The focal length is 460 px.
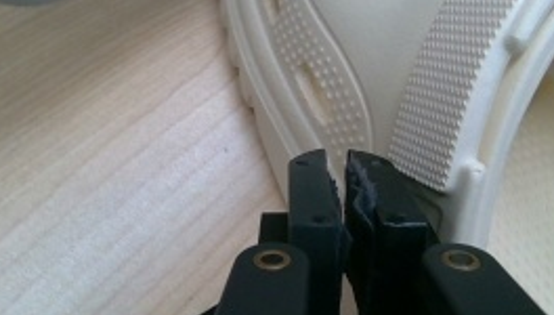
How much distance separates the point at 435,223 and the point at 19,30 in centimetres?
14.8

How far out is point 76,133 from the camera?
15.0cm

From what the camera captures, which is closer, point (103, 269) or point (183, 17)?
point (103, 269)

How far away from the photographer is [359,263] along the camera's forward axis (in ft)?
0.28

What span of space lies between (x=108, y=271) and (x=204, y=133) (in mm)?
54

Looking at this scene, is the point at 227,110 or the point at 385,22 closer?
the point at 385,22

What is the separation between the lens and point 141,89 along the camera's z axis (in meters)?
0.16

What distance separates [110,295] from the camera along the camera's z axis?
0.443 ft

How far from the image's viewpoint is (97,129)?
151mm

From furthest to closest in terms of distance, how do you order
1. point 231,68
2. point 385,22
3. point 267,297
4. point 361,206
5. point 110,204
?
point 231,68, point 110,204, point 385,22, point 361,206, point 267,297

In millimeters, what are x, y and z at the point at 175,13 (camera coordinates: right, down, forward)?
(-37, -52, 171)

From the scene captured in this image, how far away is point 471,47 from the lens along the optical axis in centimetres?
8.9

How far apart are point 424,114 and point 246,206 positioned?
0.243 feet

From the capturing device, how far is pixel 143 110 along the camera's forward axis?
0.513 feet

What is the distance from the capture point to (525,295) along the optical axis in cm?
6.3

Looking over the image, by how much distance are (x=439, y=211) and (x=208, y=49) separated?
0.356 feet

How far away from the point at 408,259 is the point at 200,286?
3.20 inches

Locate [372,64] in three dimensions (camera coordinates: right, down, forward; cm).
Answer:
(2.5, -2.4, 11.9)

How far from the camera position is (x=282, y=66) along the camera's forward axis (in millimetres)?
149

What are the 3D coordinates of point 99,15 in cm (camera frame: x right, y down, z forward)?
(-6.3, -5.0, 16.6)

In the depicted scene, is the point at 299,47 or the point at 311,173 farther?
the point at 299,47

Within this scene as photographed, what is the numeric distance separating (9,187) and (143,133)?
43 mm

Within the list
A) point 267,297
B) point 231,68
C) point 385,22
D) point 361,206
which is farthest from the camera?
point 231,68
